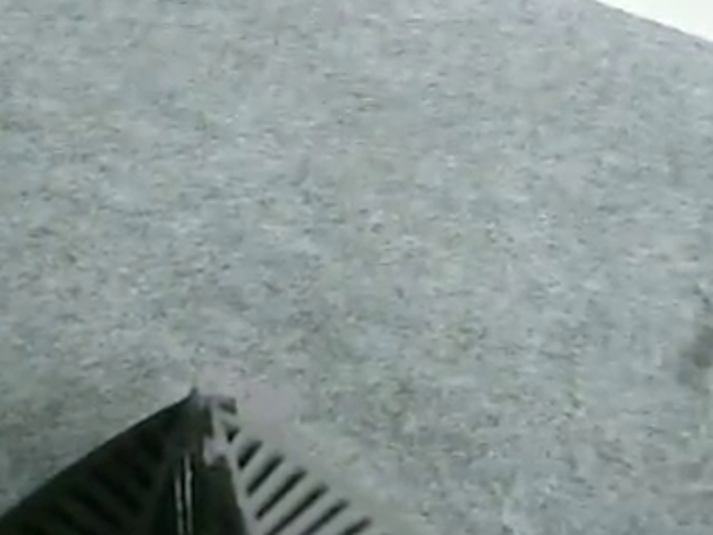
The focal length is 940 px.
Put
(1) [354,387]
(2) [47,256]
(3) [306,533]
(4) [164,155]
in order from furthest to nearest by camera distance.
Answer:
1. (4) [164,155]
2. (2) [47,256]
3. (1) [354,387]
4. (3) [306,533]

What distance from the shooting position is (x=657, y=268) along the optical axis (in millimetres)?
316

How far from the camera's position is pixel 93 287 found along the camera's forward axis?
0.28 meters

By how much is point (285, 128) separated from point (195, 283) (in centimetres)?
9.4

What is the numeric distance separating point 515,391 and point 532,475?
28mm

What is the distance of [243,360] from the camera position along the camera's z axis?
0.26 metres

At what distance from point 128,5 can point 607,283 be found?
0.795 feet

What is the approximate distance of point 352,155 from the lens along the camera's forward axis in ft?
1.14

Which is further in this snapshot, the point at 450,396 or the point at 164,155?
the point at 164,155

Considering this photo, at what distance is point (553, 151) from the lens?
0.36 meters

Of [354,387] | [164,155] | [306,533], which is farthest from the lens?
[164,155]

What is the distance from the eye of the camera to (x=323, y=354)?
0.27 metres

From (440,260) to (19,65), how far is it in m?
0.19

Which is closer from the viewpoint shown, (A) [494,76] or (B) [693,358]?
(B) [693,358]

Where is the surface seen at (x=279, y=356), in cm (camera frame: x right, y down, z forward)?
(-2.2, 2.5, 26.7)

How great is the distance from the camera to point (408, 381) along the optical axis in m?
0.27

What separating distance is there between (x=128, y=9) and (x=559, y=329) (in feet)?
0.80

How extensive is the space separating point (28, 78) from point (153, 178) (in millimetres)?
83

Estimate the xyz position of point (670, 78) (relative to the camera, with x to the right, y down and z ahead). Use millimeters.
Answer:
(130, -79, 411)

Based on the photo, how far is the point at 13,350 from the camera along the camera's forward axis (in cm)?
25.7

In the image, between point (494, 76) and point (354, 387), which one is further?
point (494, 76)

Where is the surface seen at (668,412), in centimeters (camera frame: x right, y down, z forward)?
(8.4, 4.0, 26.8)

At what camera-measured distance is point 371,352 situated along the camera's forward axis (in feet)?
0.89
